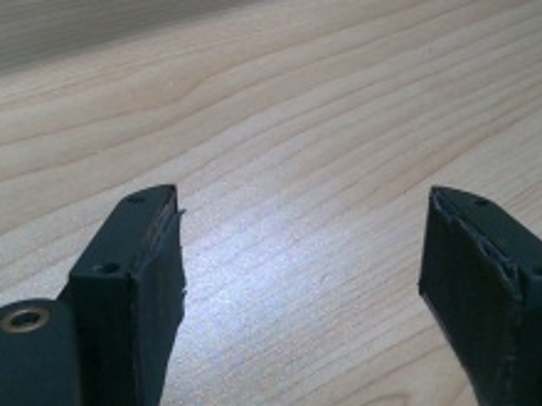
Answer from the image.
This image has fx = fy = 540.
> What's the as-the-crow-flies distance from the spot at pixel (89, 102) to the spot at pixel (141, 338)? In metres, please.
~0.120 m
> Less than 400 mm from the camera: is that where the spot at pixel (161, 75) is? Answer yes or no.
Yes
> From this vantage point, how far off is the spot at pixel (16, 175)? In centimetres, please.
~15.8 cm
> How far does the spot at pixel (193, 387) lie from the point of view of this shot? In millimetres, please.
~138 mm
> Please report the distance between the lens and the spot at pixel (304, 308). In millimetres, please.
~159 mm
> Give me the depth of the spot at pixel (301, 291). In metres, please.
~0.161 m
